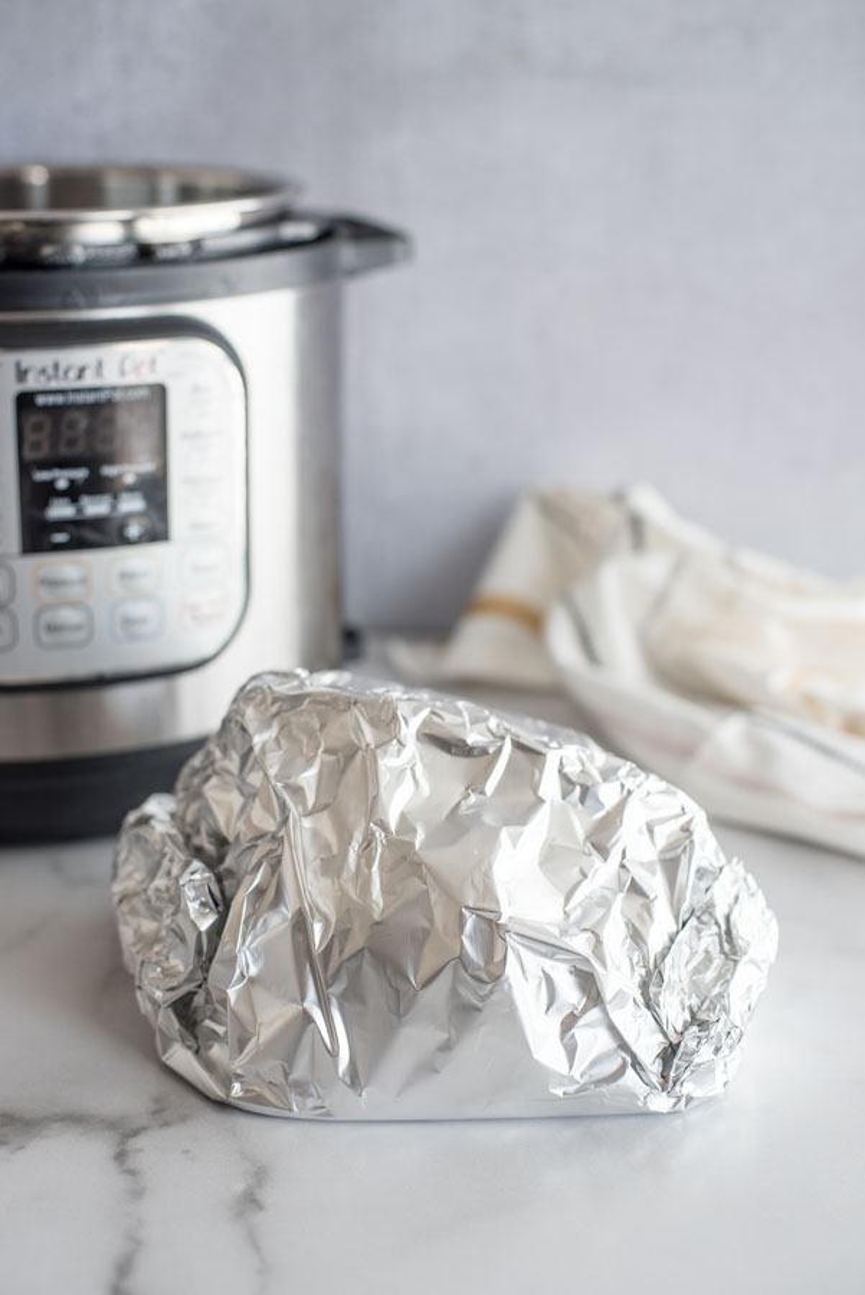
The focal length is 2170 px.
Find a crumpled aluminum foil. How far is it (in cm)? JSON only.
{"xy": [431, 912], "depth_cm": 72.8}
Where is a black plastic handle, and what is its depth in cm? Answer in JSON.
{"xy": [367, 245], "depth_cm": 92.4}
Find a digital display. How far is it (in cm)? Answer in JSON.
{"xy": [92, 468], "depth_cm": 84.3}
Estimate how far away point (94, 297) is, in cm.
82.3
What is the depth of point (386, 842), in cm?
74.1
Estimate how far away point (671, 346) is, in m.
1.117
